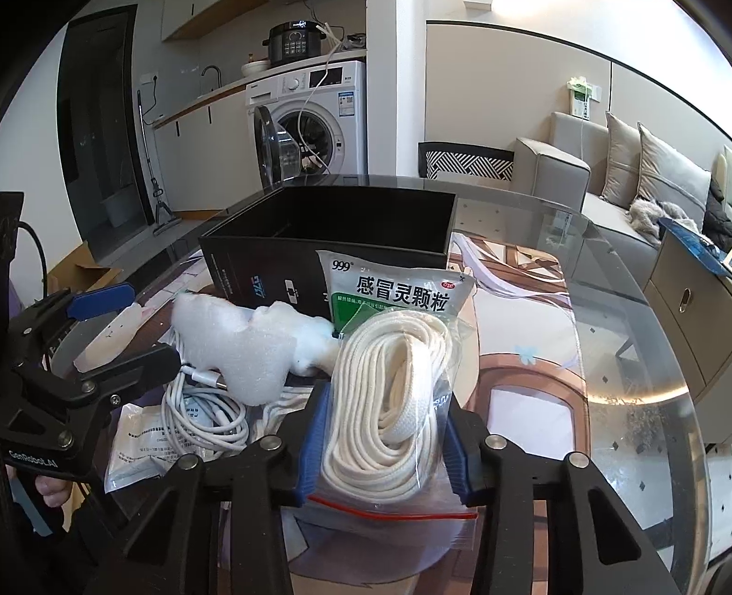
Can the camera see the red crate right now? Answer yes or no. no
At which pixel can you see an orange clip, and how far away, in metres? can't see any orange clip
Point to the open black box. (331,228)
